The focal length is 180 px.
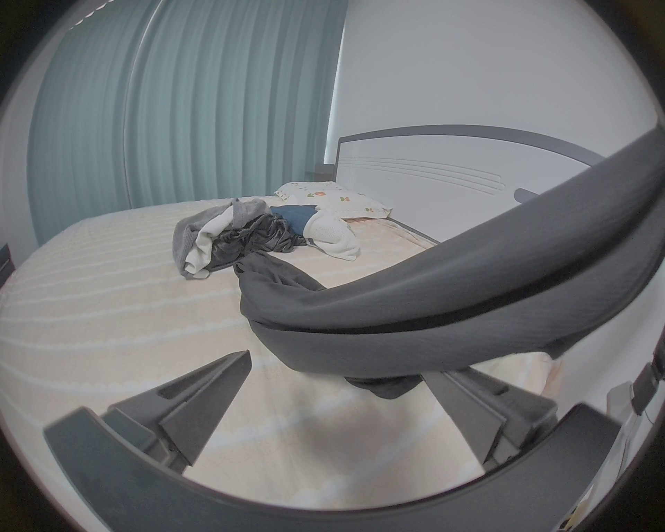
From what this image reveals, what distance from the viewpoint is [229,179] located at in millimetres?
1256

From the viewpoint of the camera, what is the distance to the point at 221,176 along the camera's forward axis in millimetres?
1219

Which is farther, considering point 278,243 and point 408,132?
point 408,132

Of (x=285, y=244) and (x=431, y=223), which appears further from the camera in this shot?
(x=431, y=223)

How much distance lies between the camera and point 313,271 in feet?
1.301

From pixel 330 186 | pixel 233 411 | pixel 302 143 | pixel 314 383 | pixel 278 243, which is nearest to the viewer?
pixel 233 411

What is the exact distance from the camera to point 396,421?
5.83 inches

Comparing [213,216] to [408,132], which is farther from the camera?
[408,132]

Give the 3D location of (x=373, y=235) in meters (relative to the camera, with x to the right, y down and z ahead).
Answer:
(0.154, -0.113, 0.656)

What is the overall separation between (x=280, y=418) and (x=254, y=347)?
0.324 feet

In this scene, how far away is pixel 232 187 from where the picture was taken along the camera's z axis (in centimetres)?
129.9

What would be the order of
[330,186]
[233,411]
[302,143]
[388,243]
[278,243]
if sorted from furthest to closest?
[302,143] → [330,186] → [388,243] → [278,243] → [233,411]

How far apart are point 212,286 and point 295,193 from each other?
0.703 m

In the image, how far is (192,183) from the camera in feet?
3.725

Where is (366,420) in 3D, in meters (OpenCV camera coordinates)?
(0.037, 0.161, 0.150)

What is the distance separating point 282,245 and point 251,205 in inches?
4.73

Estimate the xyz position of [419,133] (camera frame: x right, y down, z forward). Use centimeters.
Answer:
(35.6, -53.8, 58.5)

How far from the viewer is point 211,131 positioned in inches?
39.61

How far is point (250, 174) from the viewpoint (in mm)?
1313

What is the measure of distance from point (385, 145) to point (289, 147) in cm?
95.4

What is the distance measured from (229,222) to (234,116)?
53.32 inches

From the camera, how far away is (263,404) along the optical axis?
0.507 ft

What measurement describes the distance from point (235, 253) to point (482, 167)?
0.731m
